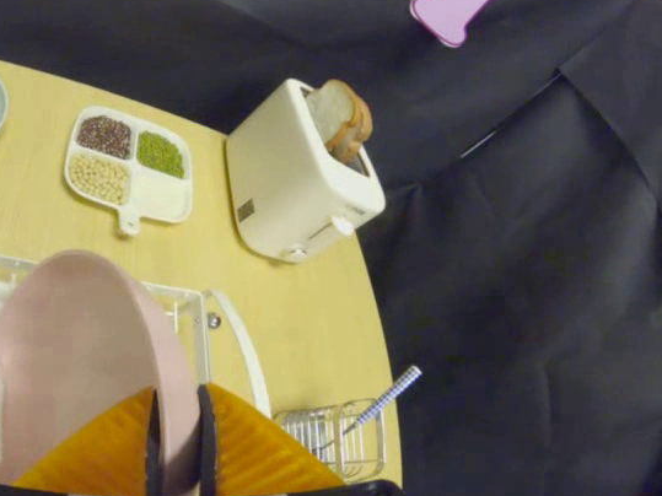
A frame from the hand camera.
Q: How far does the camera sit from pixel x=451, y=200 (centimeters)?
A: about 98.2 centimeters
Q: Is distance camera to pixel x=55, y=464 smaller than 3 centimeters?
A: no
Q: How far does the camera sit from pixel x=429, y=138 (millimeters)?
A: about 902 millimeters
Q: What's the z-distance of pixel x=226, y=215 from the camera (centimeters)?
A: about 51.5 centimeters
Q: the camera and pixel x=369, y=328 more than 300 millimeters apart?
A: yes
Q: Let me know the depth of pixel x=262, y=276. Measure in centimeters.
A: about 51.0 centimeters
